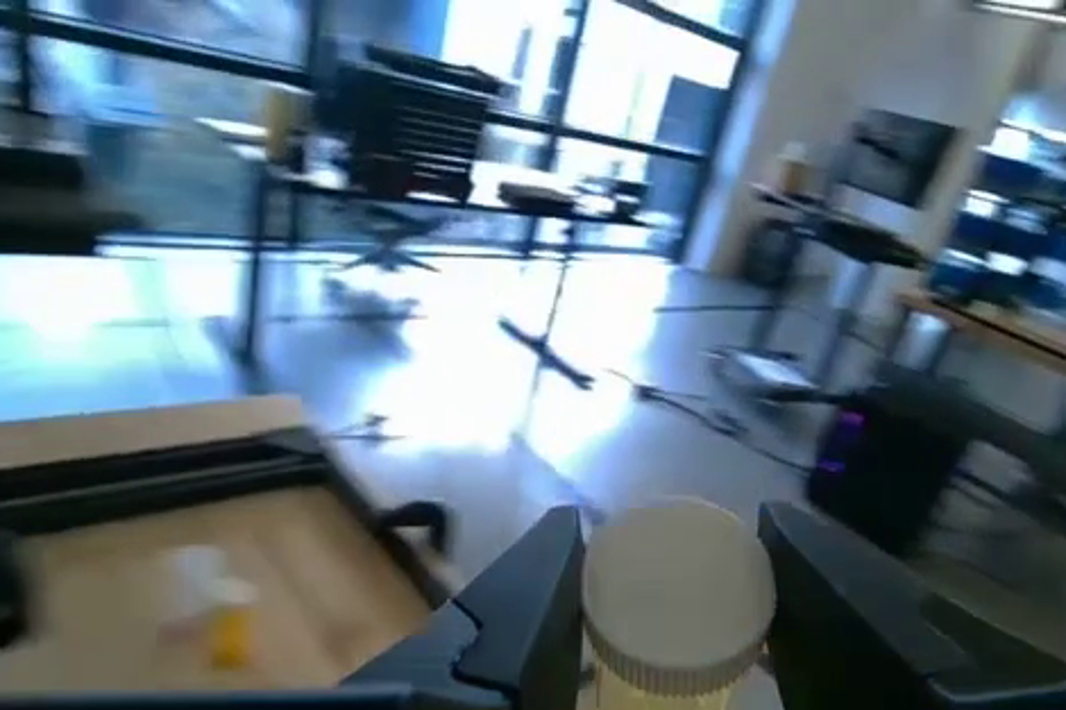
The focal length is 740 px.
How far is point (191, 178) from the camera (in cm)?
334.3
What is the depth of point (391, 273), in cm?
380.4
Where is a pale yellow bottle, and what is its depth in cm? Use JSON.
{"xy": [665, 647], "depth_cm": 9.0}
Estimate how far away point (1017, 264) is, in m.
3.447
